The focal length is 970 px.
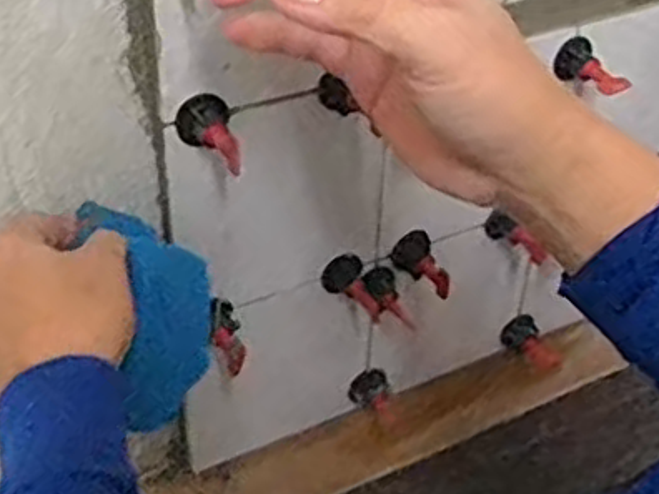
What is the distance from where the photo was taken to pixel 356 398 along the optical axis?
2.501 ft

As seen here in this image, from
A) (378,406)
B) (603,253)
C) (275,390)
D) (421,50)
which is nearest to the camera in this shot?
(421,50)

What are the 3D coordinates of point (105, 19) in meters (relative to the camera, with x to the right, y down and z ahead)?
(-0.117, -0.119, 0.508)

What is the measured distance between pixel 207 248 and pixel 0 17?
0.630 ft

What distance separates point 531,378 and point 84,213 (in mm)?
465

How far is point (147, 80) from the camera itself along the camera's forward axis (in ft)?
1.769

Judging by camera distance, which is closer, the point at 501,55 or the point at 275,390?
the point at 501,55

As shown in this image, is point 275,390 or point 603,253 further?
point 275,390

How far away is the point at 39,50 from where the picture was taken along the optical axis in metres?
0.500

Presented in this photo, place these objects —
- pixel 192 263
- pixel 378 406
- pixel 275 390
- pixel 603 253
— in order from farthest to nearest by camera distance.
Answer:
pixel 378 406
pixel 275 390
pixel 192 263
pixel 603 253

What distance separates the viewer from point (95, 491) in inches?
15.80

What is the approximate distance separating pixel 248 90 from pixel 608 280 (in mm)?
250

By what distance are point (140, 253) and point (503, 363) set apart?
1.453 ft

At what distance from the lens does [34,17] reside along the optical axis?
48.8 centimetres

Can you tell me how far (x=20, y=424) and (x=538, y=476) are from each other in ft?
2.499

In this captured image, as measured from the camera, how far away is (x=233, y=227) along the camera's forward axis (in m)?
0.611

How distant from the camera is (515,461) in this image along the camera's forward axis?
104.0cm

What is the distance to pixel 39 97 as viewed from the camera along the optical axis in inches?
20.24

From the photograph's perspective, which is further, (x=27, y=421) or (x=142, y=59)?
(x=142, y=59)

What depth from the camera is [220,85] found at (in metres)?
0.540

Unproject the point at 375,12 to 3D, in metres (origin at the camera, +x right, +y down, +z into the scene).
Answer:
(0.016, -0.081, 0.335)

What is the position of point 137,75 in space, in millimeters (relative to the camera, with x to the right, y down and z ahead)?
(-106, -95, 535)

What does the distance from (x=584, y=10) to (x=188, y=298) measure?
37.6 cm
